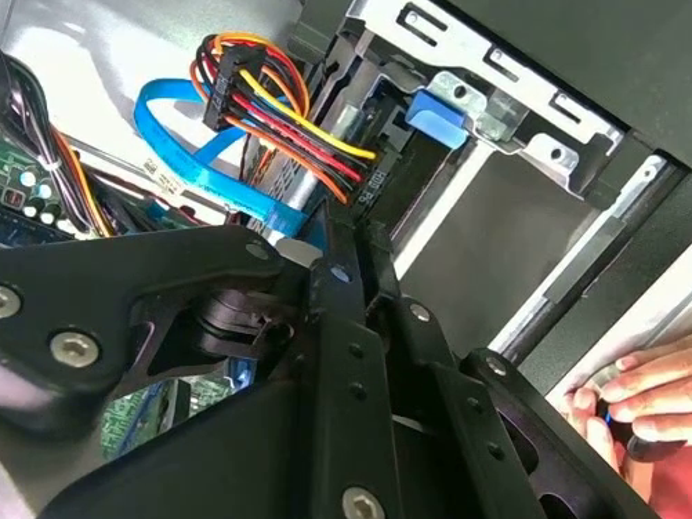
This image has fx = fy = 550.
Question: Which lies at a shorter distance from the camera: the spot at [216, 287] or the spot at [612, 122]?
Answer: The spot at [216, 287].

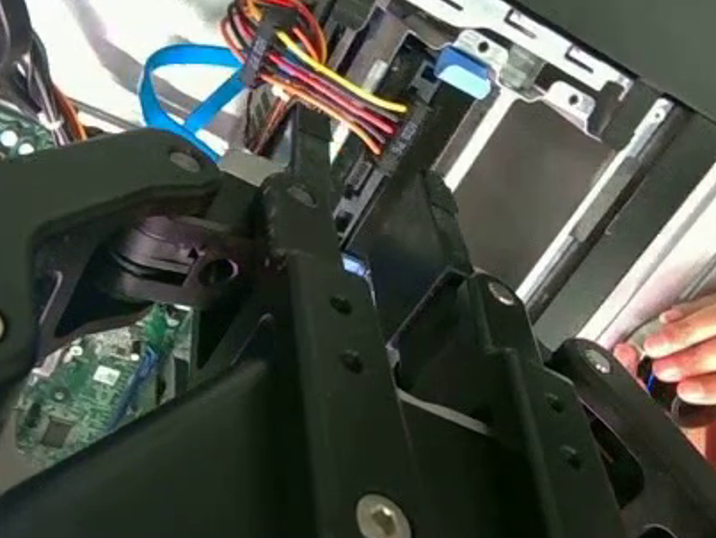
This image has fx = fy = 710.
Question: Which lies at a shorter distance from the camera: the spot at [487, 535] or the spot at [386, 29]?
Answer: The spot at [487, 535].

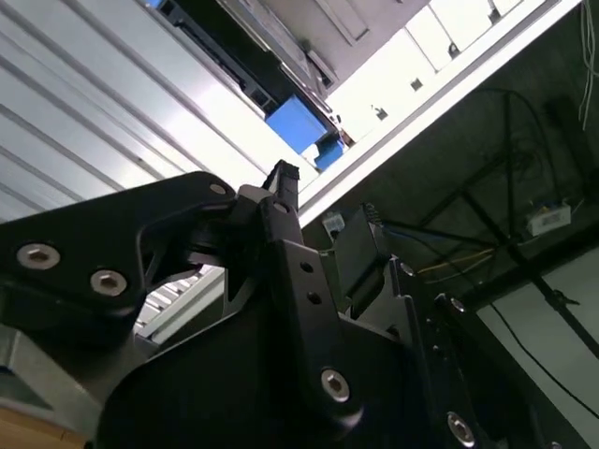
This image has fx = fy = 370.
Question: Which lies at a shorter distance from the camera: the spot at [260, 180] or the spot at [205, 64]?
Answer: The spot at [205, 64].

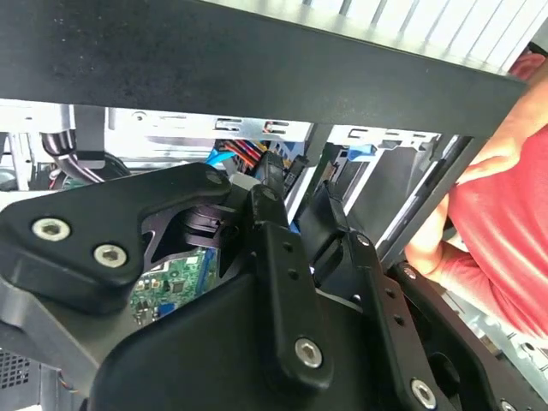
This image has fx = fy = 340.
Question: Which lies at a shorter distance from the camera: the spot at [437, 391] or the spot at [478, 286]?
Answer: The spot at [437, 391].

